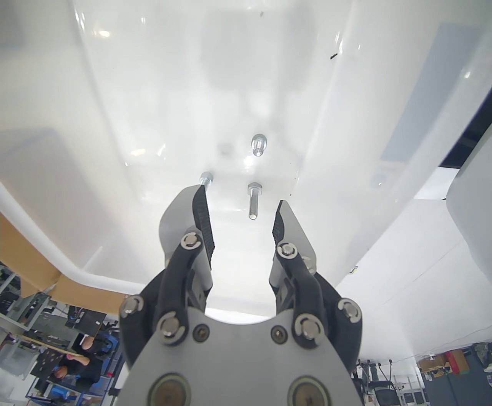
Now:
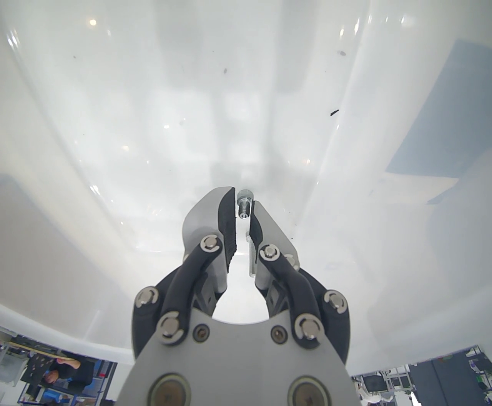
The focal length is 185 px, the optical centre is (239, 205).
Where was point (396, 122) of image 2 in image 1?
[409, 62]
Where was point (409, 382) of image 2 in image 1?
[424, 399]
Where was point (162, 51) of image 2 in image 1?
out of view
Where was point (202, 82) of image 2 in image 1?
[241, 25]
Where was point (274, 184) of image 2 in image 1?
[299, 129]
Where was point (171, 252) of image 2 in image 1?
hidden
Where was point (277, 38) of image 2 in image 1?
out of view
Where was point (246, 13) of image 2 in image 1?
out of view
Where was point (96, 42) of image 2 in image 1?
out of view
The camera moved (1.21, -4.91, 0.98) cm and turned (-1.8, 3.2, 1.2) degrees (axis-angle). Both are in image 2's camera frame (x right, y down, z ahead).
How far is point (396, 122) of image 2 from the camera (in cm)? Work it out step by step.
Match in image 1: (409, 62)
Lens distortion: too large to triangulate
Depth ≈ 9.8 cm
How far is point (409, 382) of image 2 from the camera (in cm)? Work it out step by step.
Match in image 1: (424, 399)
Lens distortion: too large to triangulate
Depth ≈ 312.1 cm
